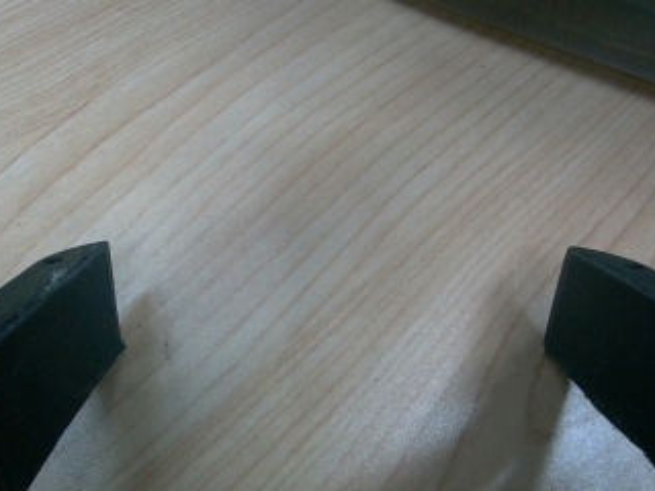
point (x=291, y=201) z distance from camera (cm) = 11.0
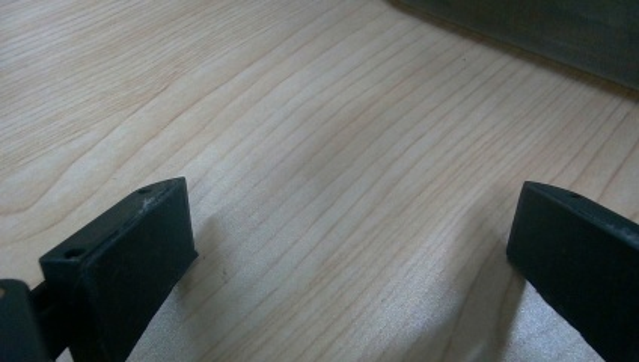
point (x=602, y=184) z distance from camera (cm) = 10.5
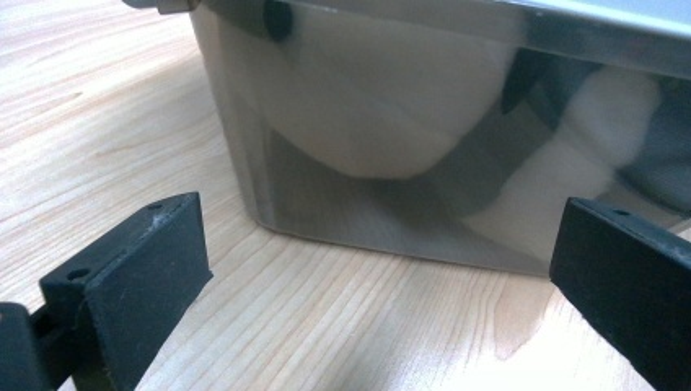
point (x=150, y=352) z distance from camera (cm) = 6.8
